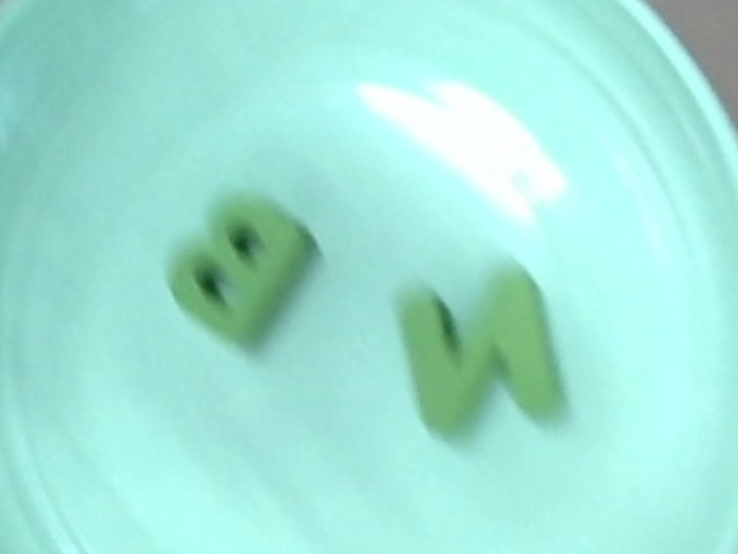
**Question:** Can you estimate how far the spot at [536, 135] is from the spot at [562, 22]? Answer in centimetres. Digits only.
**Answer:** 2.3

**Question:** At what distance from the camera does the spot at [469, 456] appear? Answer in centimetres. Digits only.
**Answer:** 22.3

**Question:** distance from camera to the spot at [97, 523]? Answer in centimetres. Digits only.
**Answer:** 24.9

**Question:** What's the z-distance of the spot at [463, 440] from the camera? Answer in centimetres. Digits only.
**Answer:** 22.4

**Question:** What's the range from the camera to the spot at [215, 266]? Answer in centimetres. Digits only.
**Answer:** 23.5

